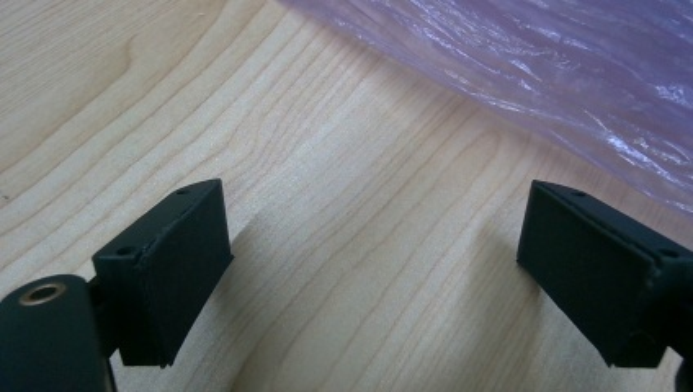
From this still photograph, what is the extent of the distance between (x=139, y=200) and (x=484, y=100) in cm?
11.8

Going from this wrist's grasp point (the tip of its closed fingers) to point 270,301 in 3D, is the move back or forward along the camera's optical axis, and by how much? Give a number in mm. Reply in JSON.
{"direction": "back", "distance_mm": 19}

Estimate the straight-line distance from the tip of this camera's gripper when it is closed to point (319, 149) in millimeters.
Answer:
29

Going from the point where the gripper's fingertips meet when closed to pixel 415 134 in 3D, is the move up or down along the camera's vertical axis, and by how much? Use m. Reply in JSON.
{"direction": "up", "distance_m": 0.028}

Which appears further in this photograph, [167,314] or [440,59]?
[440,59]

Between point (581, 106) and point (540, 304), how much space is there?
74mm

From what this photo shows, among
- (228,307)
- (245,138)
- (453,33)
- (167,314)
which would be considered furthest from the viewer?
(453,33)

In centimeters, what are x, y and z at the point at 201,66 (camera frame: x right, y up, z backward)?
(-5.4, 4.9, -13.2)

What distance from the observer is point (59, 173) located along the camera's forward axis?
0.112m

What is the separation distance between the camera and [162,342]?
6.4cm

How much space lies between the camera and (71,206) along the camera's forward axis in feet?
0.349

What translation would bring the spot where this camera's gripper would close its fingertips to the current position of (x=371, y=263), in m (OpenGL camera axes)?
(-0.003, -0.011, 0.014)

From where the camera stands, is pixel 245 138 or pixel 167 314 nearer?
pixel 167 314

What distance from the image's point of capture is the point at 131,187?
0.109 metres

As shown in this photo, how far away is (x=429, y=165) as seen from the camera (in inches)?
4.46

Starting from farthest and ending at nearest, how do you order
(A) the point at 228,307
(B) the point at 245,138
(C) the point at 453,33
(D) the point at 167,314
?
(C) the point at 453,33 > (B) the point at 245,138 > (A) the point at 228,307 > (D) the point at 167,314

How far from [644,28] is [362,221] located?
0.144 metres

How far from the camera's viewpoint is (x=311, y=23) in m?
0.141

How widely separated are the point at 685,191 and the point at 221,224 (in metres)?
0.138

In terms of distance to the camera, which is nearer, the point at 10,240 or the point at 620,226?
the point at 620,226

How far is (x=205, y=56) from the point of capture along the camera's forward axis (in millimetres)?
134

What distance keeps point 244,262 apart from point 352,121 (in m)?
0.057

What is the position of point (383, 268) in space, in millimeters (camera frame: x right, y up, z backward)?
(10, -20, -99)

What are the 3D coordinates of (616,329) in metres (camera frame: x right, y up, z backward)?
(0.050, -0.025, -0.065)

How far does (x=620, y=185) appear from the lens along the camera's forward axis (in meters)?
0.111

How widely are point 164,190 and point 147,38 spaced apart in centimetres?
7.0

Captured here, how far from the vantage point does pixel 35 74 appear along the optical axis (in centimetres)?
13.0
